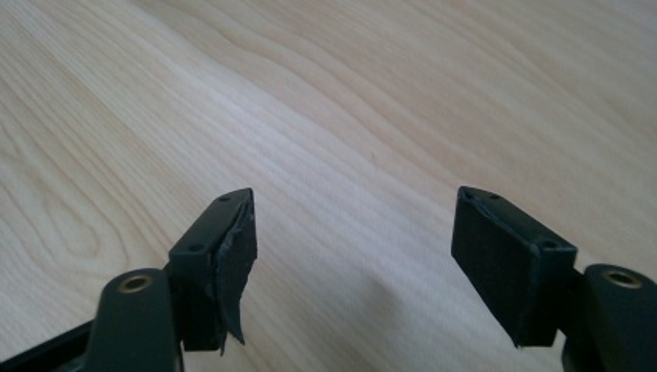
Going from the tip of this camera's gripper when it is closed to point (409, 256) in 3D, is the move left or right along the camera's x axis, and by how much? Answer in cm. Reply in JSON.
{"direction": "right", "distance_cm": 2.5}

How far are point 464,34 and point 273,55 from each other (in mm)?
121

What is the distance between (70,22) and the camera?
16.8cm

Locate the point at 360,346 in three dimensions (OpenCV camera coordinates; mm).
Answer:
(12, 56, 119)

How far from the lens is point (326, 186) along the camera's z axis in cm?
14.6

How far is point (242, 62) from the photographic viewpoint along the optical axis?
17.2 centimetres

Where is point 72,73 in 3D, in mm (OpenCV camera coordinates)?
(-118, -52, 154)

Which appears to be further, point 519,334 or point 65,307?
point 65,307

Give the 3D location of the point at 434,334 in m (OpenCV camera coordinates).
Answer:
(0.040, 0.055, 0.125)

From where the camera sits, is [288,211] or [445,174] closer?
[288,211]

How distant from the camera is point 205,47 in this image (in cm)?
17.3

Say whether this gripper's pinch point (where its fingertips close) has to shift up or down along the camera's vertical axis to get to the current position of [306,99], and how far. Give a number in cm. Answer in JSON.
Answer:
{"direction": "up", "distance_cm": 5.1}

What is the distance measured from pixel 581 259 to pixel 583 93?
110 millimetres

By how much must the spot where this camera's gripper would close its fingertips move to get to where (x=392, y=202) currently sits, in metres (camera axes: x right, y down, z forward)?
(0.020, -0.002, 0.035)

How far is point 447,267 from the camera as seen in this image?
13.7 cm

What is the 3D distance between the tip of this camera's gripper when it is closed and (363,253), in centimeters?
2.9

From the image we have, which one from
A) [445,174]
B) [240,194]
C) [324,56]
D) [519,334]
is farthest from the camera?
[324,56]

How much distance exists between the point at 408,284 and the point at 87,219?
12.4 cm

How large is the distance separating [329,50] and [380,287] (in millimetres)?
128

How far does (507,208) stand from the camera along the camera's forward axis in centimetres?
8.2

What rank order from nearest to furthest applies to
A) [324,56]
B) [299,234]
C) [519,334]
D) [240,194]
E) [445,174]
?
[519,334], [240,194], [299,234], [445,174], [324,56]

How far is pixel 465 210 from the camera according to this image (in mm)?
90

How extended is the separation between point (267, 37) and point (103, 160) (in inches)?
4.06

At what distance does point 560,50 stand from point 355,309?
0.21 m

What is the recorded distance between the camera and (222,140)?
0.488ft

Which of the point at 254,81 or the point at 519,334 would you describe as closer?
the point at 519,334

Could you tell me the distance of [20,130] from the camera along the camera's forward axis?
13.7 centimetres
